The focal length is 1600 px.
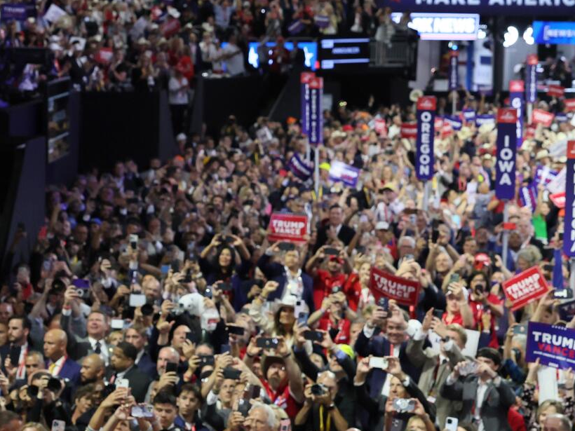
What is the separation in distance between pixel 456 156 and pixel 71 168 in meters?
7.43

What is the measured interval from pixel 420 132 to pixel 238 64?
399 inches

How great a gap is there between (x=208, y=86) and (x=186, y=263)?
43.3 feet

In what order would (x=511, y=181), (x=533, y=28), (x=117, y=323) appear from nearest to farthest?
(x=117, y=323) < (x=511, y=181) < (x=533, y=28)

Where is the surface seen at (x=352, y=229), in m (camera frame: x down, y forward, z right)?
(0.17, 19.15, 0.77)

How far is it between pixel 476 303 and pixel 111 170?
398 inches

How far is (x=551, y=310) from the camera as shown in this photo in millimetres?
13045

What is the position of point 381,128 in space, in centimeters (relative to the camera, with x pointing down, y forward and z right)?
(-156, 2903, 169)

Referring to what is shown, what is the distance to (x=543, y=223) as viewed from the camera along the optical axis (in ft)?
65.4

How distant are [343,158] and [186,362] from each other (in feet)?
45.3

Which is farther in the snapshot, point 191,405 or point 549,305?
point 549,305

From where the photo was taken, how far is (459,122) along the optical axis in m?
28.3

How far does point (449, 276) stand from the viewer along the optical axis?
15184 mm

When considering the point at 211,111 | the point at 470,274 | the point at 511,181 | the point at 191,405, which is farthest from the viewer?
the point at 211,111

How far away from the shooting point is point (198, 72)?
28927 millimetres

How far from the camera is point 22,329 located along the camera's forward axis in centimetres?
1266

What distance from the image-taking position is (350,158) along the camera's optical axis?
83.8ft

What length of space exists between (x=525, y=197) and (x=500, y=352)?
9.95 meters

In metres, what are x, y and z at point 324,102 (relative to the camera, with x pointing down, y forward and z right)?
(-2.60, 37.20, 0.85)

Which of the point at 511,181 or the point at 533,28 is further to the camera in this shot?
the point at 533,28

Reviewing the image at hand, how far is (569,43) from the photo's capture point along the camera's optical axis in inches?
1819

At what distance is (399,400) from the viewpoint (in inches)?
385

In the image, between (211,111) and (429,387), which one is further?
(211,111)
